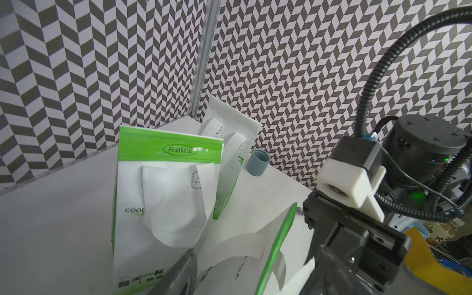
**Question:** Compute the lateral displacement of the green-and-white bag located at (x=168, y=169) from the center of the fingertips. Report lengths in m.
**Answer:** left: 0.097

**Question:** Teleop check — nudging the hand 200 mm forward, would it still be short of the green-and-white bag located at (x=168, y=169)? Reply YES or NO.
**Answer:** NO

